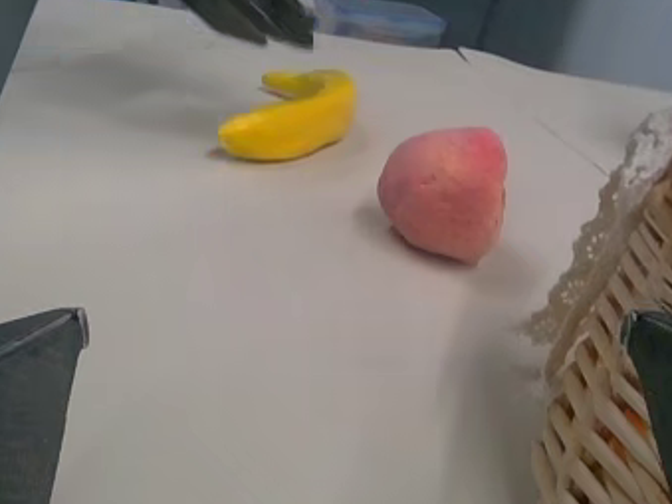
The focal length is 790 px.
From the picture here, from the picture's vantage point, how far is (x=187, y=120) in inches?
17.86

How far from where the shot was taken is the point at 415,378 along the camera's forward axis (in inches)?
11.26

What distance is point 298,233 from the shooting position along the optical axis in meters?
0.37

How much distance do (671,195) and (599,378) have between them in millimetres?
50

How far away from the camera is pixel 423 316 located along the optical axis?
0.33 m

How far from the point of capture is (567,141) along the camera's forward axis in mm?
578

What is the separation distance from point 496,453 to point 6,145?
269 mm

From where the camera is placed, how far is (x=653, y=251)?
199 mm

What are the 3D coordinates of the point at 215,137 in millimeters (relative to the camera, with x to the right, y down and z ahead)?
(-68, -64, 440)

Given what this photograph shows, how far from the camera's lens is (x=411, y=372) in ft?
0.95

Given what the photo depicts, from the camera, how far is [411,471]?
241mm

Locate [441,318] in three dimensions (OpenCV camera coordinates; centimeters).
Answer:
(4.4, 2.8, 33.1)

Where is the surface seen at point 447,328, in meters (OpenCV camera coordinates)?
(0.045, 0.031, 0.323)

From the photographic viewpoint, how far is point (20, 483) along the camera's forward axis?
77 millimetres
